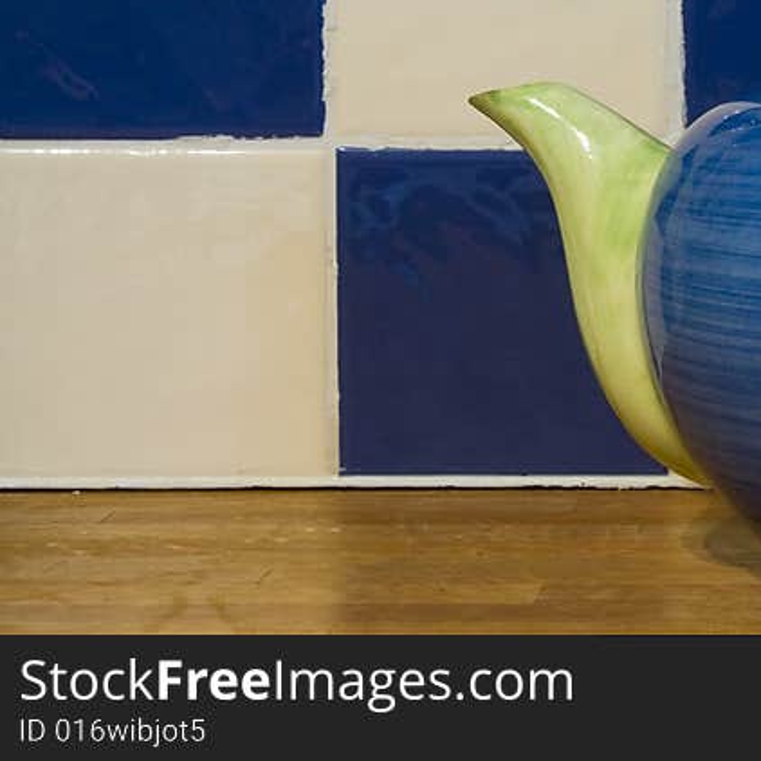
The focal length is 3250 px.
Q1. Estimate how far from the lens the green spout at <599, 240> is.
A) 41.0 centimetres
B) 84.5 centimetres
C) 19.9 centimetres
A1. B

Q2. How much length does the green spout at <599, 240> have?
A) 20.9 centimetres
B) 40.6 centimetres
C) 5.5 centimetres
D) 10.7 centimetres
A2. D

